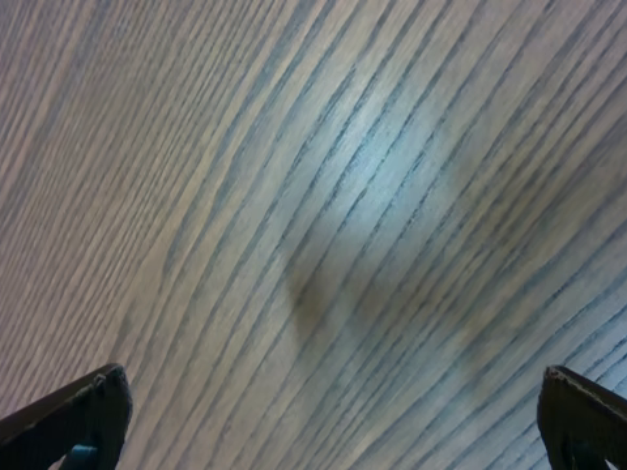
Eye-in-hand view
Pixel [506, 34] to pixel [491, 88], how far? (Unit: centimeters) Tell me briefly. The vector from pixel [506, 34] to pixel [491, 88] has a length of 1.8 centimeters.
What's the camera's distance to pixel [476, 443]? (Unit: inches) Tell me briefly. The distance between the lens and pixel [476, 443] is 6.4 inches.
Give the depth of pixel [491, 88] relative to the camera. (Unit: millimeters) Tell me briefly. Pixel [491, 88] is at a depth of 145 millimeters.
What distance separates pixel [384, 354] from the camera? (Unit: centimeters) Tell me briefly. The distance between the lens and pixel [384, 354] is 16.9 centimeters.
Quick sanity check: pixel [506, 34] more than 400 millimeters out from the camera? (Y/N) N
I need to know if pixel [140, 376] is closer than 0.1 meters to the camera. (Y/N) N
